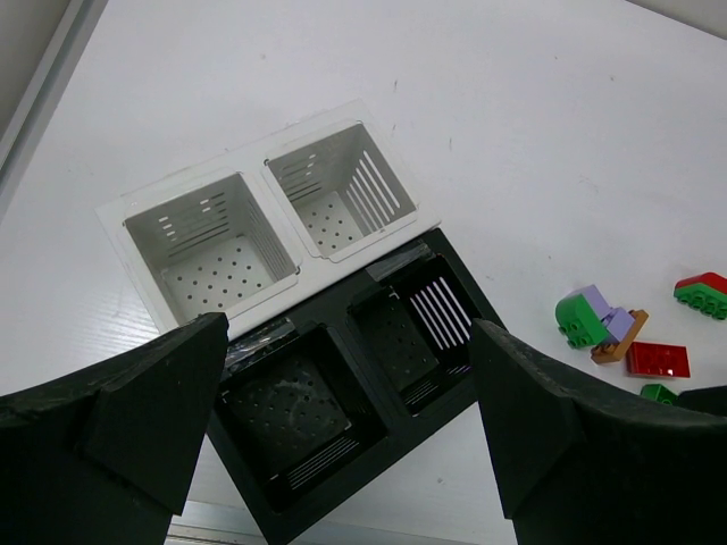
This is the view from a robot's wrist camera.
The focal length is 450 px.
<question>If you swept your gaze across the photo from one side edge to the other, which edge, left or right, should you start from to reach the green lego seen at x=579, y=323 as early as possible?</question>
<answer>right</answer>
<question>If you push the green lego seen at x=579, y=323 toward the centre of the photo, on which side of it are you, left or right?</question>
<answer>right</answer>
<question>Are both of these false from the camera's view: 'the brown lego seen at x=609, y=352 is left of the gripper' and 'the gripper is right of the brown lego seen at x=609, y=352'?</question>
<answer>yes</answer>
